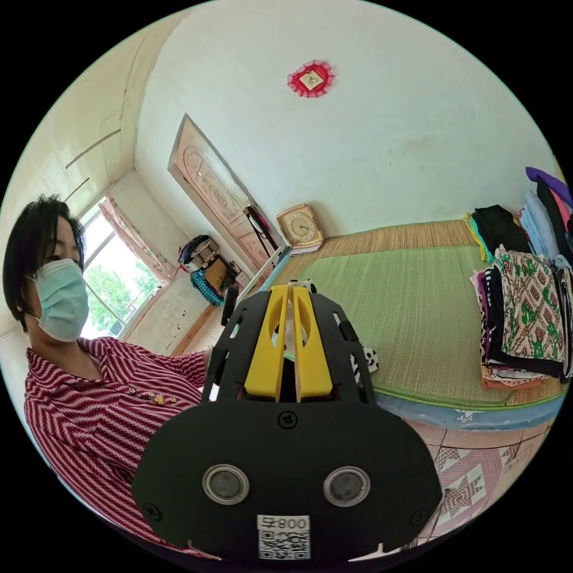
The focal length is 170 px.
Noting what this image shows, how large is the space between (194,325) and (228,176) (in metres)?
2.58

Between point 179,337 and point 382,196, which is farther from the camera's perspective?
point 179,337

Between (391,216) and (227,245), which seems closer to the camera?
(391,216)

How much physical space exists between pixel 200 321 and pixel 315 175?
297.0 centimetres

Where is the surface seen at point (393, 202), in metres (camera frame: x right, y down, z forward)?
(0.674, -0.572, 0.869)

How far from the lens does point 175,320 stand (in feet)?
8.54

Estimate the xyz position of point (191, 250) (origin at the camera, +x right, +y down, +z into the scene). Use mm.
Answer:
(-1344, -572, 2090)

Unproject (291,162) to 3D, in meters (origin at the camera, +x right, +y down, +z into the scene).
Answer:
(0.025, -0.919, 0.993)

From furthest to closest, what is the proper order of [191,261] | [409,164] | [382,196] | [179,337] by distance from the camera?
[179,337] → [191,261] → [382,196] → [409,164]

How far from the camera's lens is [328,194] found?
3.508 feet

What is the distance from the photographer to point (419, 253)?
2.365 ft

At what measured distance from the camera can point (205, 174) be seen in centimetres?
147.1

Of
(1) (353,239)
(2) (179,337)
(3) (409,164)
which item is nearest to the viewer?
(3) (409,164)

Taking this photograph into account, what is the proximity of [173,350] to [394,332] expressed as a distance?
339.8cm

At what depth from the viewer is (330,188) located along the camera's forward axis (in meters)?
1.03

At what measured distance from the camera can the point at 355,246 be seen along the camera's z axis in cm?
108.6

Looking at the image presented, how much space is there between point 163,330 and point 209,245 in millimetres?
1756

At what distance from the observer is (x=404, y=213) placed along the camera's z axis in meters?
0.88

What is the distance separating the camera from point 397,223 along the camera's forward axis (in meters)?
0.96

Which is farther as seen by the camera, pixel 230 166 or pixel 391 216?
pixel 230 166

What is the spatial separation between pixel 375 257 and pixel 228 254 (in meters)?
2.13

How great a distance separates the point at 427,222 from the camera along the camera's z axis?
0.81m

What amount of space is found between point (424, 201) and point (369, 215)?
0.40 m
